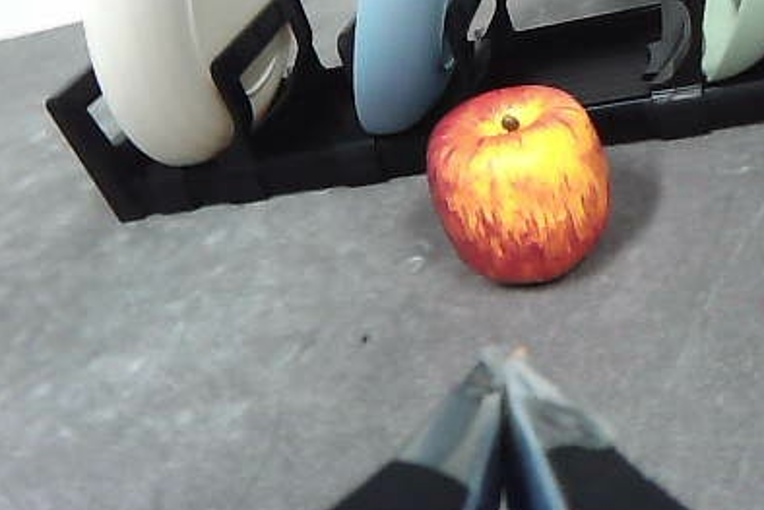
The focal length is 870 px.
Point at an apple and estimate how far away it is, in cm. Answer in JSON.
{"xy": [518, 179], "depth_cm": 31.5}
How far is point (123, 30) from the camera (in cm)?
38.6
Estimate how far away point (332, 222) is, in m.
0.438
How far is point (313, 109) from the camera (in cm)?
53.4
